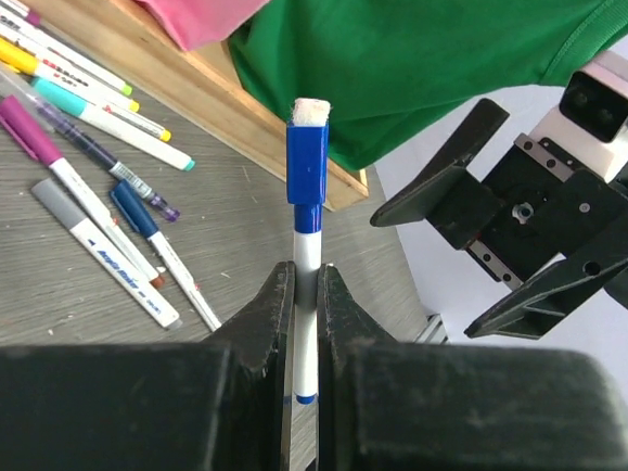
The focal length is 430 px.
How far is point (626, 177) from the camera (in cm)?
31.2
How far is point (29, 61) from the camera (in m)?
0.252
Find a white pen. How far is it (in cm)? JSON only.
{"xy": [59, 203], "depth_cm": 24.2}
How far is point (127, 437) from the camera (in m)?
0.030
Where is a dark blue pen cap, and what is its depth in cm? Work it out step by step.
Position in the image: (124, 196)
Edge pixels: (116, 185), (151, 235)
Apparent size = sqrt((151 - 116)**2 + (235 - 185)**2) = 61 px
Real size ~ 4.0 cm
Distance from the camera = focal length * real size / apparent size = 430 * 4.0 / 61 = 28.2 cm
